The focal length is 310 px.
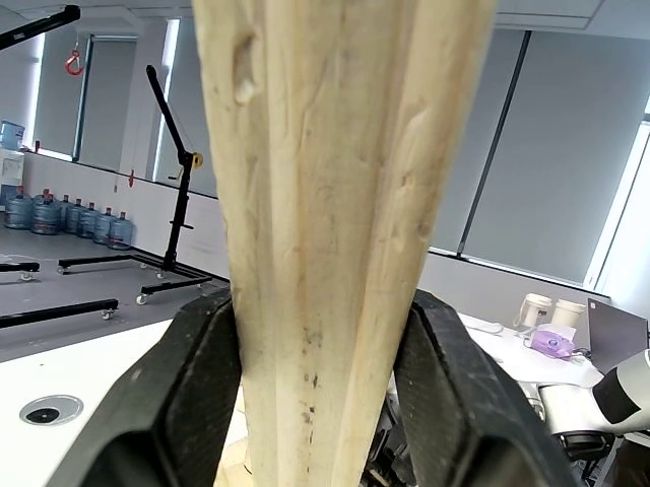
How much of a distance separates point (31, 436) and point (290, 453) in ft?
1.24

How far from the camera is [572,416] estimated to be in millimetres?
323

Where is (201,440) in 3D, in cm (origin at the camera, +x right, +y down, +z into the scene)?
(-2.5, 3.5, 6.2)

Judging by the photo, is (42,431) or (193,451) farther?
(42,431)

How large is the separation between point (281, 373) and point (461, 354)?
4.3cm

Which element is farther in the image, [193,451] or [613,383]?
[613,383]

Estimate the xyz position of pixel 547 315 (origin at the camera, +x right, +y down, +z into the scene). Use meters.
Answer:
(0.877, 0.192, 1.215)

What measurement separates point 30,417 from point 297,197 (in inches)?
17.76

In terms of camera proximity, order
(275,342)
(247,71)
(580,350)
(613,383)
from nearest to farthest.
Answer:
(247,71), (275,342), (613,383), (580,350)

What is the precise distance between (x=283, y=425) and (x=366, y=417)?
2.4cm

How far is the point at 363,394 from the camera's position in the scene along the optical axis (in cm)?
8.1

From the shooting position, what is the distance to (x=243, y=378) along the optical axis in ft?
0.27

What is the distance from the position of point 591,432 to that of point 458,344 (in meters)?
0.38

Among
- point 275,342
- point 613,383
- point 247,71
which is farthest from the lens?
point 613,383

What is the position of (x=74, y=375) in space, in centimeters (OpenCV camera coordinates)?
(-33.4, 14.6, 41.1)

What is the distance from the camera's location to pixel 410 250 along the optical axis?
6.1 cm

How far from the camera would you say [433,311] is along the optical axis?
0.07 meters

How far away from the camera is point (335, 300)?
0.220 ft

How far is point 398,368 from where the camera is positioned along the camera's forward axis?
8.2 cm

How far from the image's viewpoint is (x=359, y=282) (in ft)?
0.21

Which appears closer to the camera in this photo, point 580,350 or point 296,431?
point 296,431

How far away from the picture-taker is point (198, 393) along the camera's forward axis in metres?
0.06

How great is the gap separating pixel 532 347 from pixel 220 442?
1.35 meters
